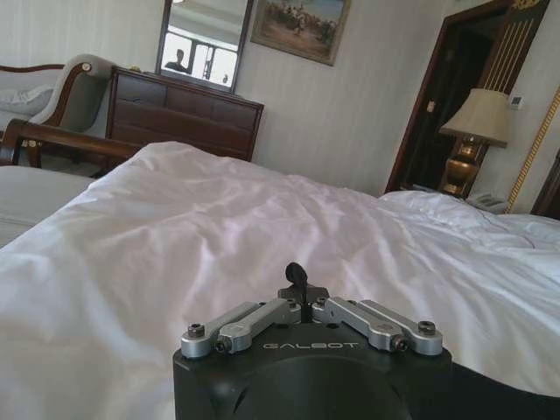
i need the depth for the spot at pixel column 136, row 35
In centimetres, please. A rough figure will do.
Its depth is about 290 centimetres.
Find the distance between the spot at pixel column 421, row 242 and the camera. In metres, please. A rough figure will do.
0.98 metres or so.
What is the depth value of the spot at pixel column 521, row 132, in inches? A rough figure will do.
That's 89 inches.
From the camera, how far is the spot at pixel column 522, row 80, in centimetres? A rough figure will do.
About 233 centimetres.
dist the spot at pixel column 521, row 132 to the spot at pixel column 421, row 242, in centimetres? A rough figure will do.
185 centimetres or so.
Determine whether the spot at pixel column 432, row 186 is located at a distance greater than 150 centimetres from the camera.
Yes.
